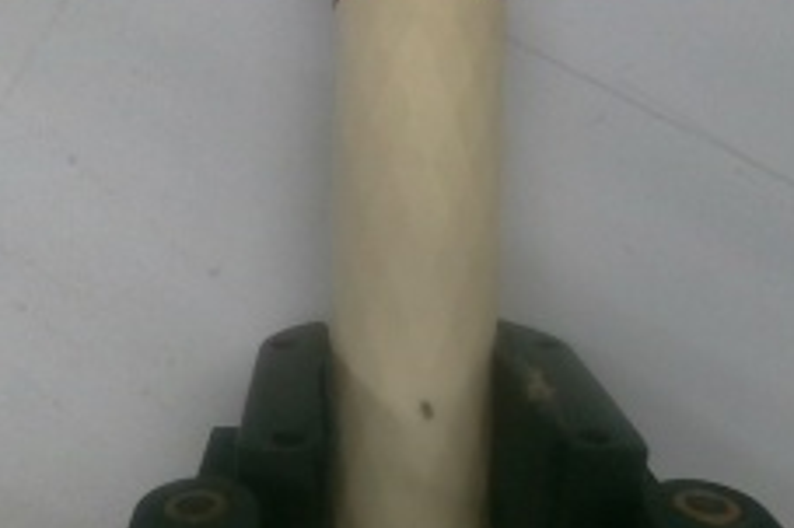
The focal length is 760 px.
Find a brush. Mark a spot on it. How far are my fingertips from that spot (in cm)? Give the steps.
Where the fingertips would meet: pixel (405, 411), depth ~ 11.2 cm
Brush: pixel (414, 246), depth ~ 8.5 cm
Ahead = object depth - fingertip depth = 8.5 - 11.2 = -2.7 cm
Right of the fingertips ~ -0.1 cm
Down from the fingertips ~ -2.0 cm
Distance = sqrt(ahead**2 + right**2 + down**2) = sqrt((-2.7)**2 + (-0.1)**2 + (-2.0)**2) = 3.4 cm
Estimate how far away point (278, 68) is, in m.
0.121
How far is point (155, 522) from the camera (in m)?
0.068
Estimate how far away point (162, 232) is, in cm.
11.6
